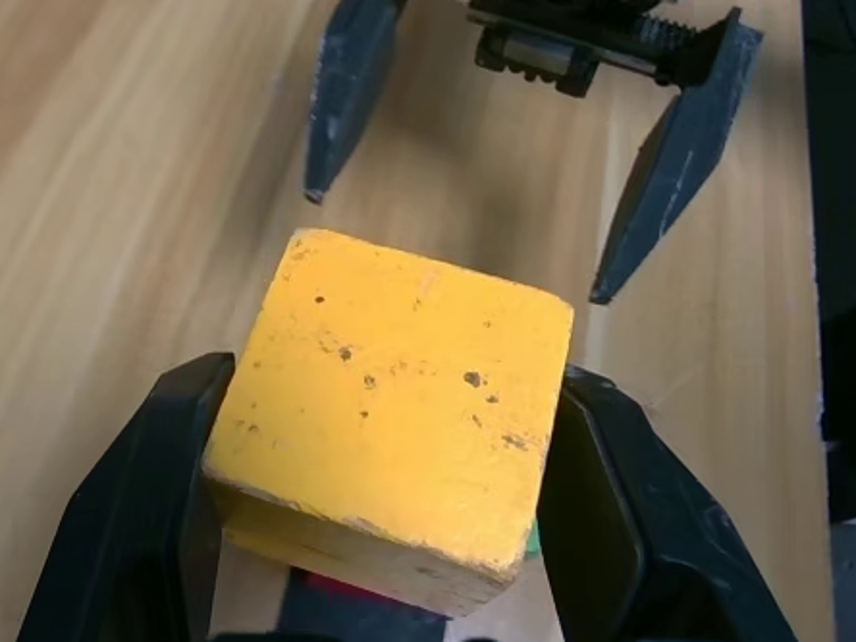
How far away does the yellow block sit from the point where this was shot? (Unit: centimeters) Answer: Maybe 9.0 cm.
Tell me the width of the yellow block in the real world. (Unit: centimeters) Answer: I'd estimate 3.9 cm.
